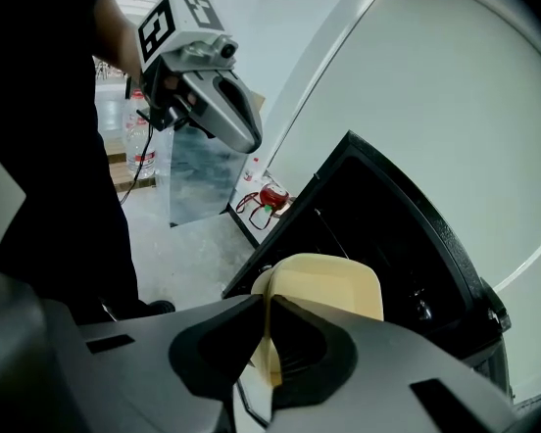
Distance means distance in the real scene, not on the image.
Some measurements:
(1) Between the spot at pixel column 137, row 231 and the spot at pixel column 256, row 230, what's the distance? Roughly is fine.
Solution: approx. 0.93 meters
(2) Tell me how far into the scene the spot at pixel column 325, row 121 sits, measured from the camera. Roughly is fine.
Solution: approx. 0.84 meters
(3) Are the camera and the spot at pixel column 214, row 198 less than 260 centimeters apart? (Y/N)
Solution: Y
